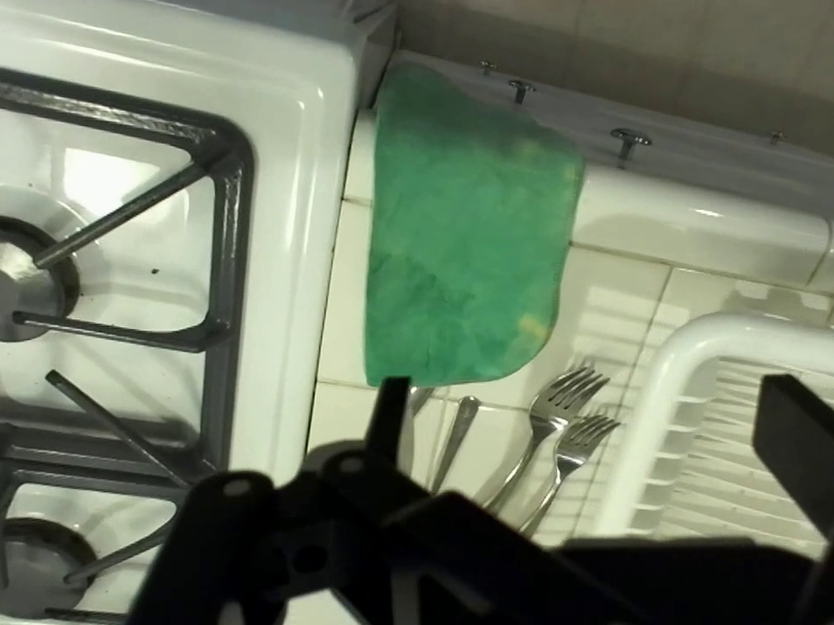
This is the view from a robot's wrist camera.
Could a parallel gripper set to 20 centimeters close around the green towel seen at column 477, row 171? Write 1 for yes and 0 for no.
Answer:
1
